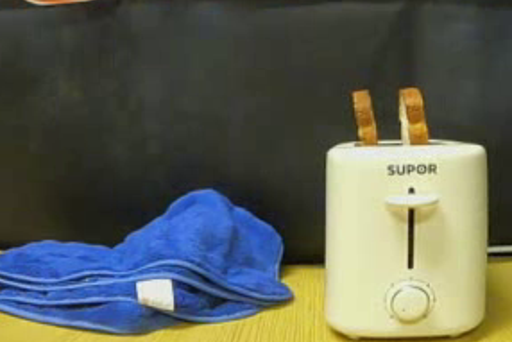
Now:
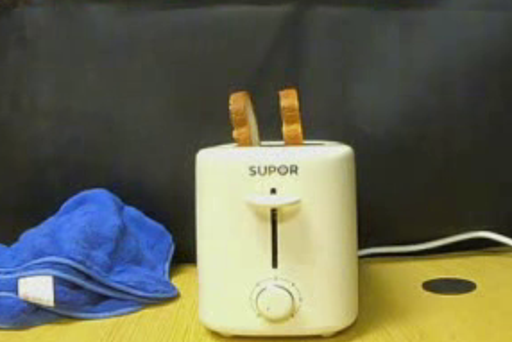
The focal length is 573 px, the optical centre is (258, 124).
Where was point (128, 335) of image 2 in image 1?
[250, 339]
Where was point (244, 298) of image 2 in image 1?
[378, 299]
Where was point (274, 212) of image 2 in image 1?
[412, 212]
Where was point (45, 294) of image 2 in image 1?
[165, 298]
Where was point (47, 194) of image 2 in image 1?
[155, 195]
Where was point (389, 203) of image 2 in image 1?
[499, 202]
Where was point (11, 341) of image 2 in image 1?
out of view
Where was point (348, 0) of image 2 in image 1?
out of view
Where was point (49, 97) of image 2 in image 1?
[157, 96]
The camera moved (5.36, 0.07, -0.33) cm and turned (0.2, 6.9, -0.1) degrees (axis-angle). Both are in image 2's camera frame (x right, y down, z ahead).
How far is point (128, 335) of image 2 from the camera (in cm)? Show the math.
Same point in image 1: (250, 339)
Lens distortion: too large to triangulate
Depth ≈ 46.6 cm
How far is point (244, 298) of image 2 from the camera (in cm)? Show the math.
Same point in image 1: (378, 299)
Lens distortion: too large to triangulate
Depth ≈ 44.5 cm
